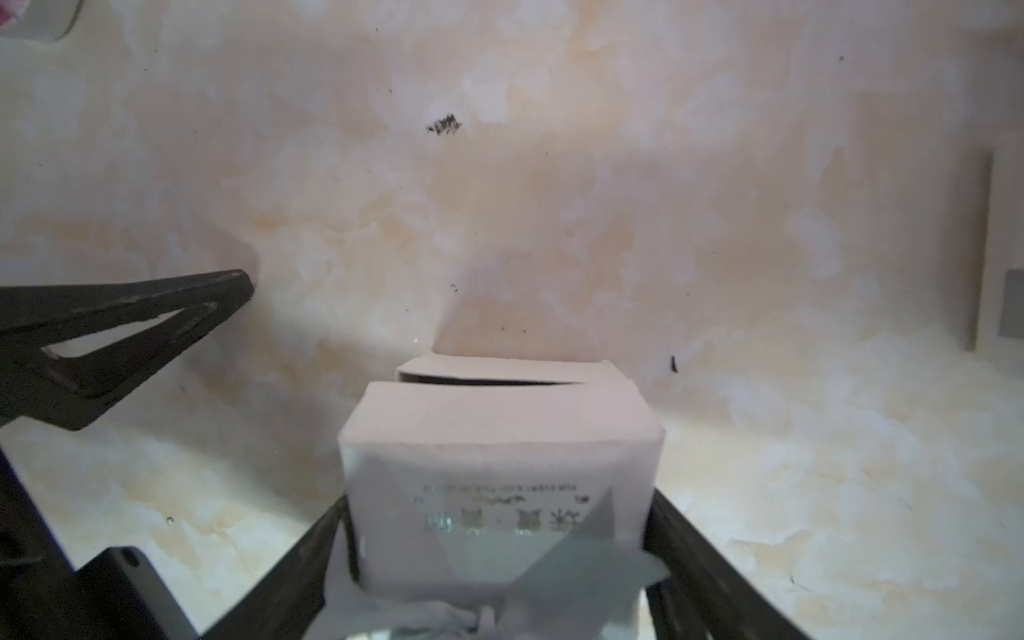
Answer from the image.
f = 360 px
**What's the range from the camera to the box @ column 488, row 445? (in metres) Roughly is fine. Just the number.**
0.08

**will need to grip the box @ column 488, row 445, how wide is it
(in metres) Roughly is fine. Just the number.**
0.07

